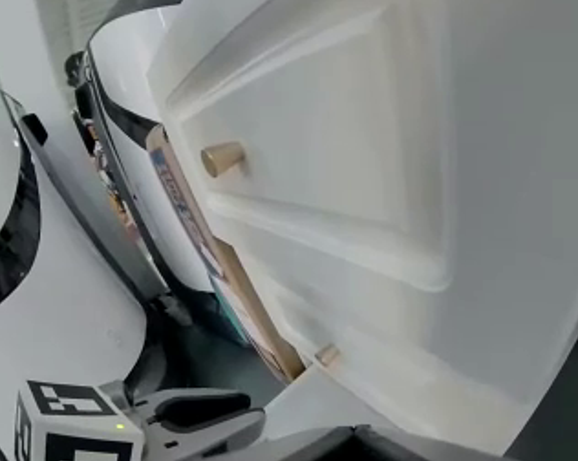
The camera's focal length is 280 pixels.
- measured depth of the spot at pixel x=547, y=363: 63 mm
- sensor-to-spot at pixel x=401, y=39 distance: 73 mm
- straight-line distance the spot at pixel x=401, y=39 to the spot at pixel x=500, y=196: 55 mm
- the spot at pixel x=262, y=348–the spot at pixel x=145, y=297 distance: 793 mm
